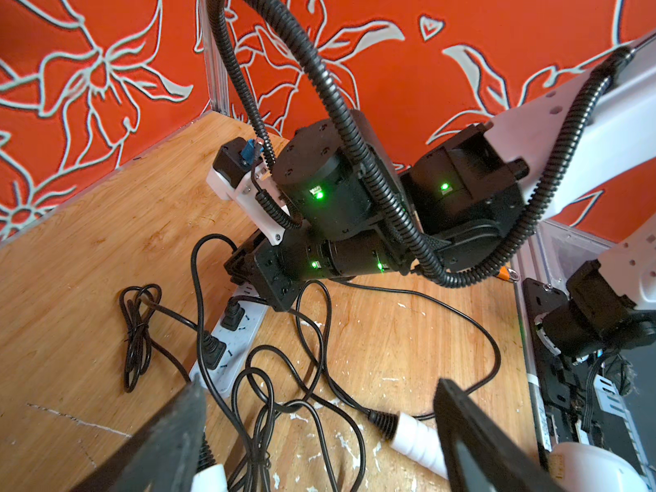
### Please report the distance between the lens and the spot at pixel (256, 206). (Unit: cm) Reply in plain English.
The range from the camera to the spot at pixel (256, 206) is 20.8 centimetres.

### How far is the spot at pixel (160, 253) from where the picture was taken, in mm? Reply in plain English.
The spot at pixel (160, 253) sits 389 millimetres from the camera.

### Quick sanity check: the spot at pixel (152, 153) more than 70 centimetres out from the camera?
Nope.

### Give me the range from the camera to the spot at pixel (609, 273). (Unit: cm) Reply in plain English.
The spot at pixel (609, 273) is at a depth of 34.2 centimetres.

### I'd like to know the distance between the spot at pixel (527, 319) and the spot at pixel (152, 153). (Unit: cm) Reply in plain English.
The actual distance between the spot at pixel (527, 319) and the spot at pixel (152, 153) is close to 70.9 centimetres.

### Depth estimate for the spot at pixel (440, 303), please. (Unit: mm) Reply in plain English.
The distance from the camera to the spot at pixel (440, 303) is 428 millimetres.

